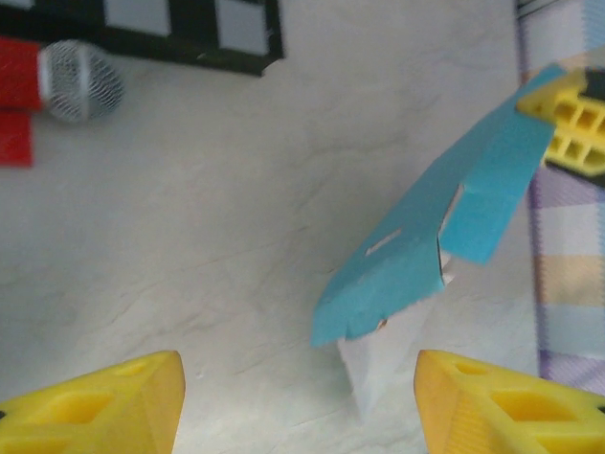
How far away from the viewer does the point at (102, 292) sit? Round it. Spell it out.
Twenty-six centimetres
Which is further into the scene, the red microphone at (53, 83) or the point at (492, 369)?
The red microphone at (53, 83)
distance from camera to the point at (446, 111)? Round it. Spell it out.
Fifty-three centimetres
